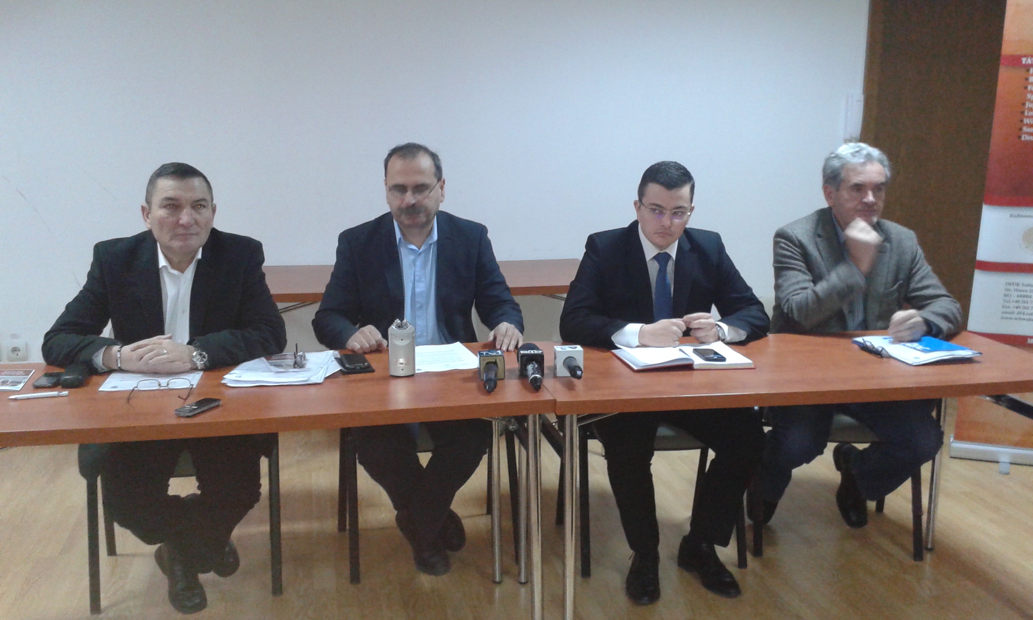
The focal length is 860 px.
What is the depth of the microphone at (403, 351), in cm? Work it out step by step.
Edges: (401, 319), (401, 376)
Real span across the view ≈ 14.8 cm
Apparent span = 376 - 319 = 57 px
Distance = focal length × real span / apparent span = 860 × 14.8 / 57 = 223.3 cm
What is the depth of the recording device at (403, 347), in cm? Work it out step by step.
Edges: (400, 319), (401, 376)
Real span across the view ≈ 14.9 cm
Apparent span = √((401 - 400)² + (376 - 319)²) = 57 px
Distance = focal length × real span / apparent span = 860 × 14.9 / 57 = 224.8 cm
